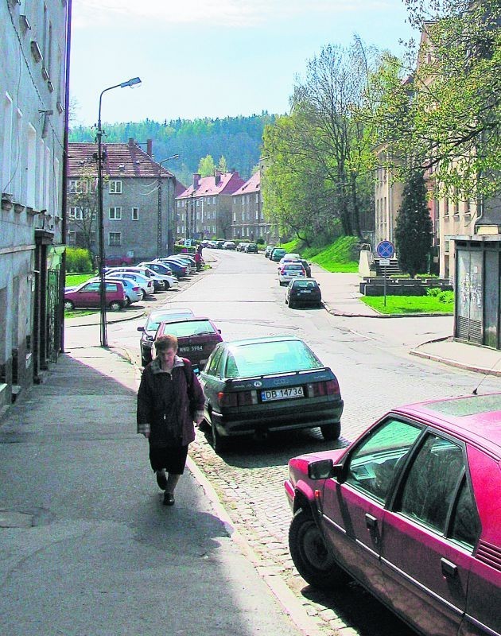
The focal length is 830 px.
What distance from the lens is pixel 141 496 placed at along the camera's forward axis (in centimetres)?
830

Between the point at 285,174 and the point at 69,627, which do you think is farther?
the point at 285,174

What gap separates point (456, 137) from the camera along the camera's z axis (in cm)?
2534

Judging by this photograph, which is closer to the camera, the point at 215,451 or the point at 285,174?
the point at 215,451

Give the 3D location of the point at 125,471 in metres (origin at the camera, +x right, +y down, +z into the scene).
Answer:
(-1.44, 1.76, 9.50)

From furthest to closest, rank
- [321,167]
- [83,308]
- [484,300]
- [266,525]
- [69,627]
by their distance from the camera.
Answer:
[321,167] > [83,308] > [484,300] > [266,525] > [69,627]

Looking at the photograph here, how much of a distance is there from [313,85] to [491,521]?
6799cm

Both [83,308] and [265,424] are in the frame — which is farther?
[83,308]

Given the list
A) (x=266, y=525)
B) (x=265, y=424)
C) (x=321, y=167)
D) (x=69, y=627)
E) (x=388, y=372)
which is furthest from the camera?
(x=321, y=167)

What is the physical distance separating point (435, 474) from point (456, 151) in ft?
78.6

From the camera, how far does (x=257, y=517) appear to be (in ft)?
26.1

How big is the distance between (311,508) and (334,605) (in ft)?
2.16

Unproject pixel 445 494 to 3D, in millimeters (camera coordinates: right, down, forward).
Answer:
(973, 882, 4117)

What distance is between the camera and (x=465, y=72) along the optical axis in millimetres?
25422

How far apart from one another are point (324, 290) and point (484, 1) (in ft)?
80.9

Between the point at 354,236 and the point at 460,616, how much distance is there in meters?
75.7

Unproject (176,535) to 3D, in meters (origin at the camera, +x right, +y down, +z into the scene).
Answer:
(-0.62, 1.85, 7.01)

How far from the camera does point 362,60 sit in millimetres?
67312

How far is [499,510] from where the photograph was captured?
3627 mm

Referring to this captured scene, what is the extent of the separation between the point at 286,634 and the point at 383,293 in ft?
127

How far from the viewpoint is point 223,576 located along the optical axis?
595 centimetres

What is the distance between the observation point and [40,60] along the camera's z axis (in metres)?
18.0

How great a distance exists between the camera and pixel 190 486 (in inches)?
345
